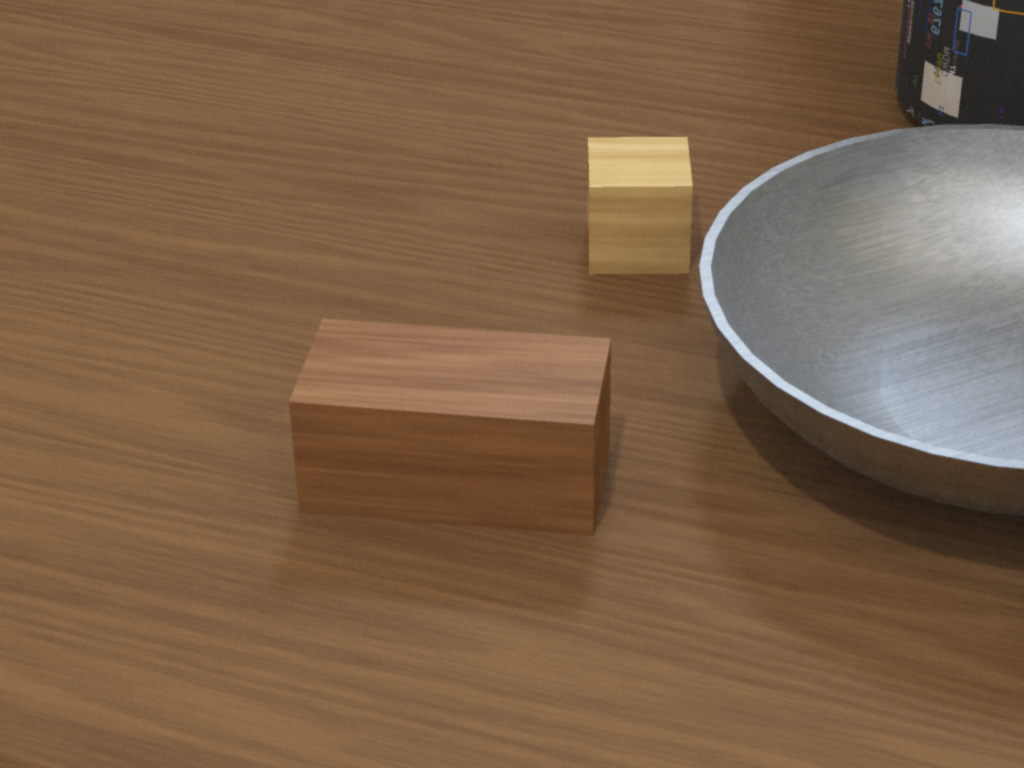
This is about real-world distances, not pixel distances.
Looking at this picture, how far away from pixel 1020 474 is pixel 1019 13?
0.222m

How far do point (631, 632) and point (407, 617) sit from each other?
55 mm

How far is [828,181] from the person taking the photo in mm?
627

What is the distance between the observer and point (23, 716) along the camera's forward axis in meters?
0.497

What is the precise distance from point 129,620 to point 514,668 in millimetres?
96

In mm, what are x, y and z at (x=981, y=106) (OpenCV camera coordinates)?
(152, -90, 693)

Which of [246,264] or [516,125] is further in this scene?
[516,125]

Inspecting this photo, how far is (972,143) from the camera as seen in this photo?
635mm

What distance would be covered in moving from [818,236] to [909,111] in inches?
4.57

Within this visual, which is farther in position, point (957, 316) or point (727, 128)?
point (727, 128)

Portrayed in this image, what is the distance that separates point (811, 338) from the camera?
604 millimetres

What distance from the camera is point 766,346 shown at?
23.17 inches

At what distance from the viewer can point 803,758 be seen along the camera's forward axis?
48.2cm

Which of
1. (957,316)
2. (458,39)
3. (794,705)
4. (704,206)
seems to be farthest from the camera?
(458,39)

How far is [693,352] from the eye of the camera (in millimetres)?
616

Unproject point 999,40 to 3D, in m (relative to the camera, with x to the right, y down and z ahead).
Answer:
(0.154, -0.109, 0.678)

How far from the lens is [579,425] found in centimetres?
52.9
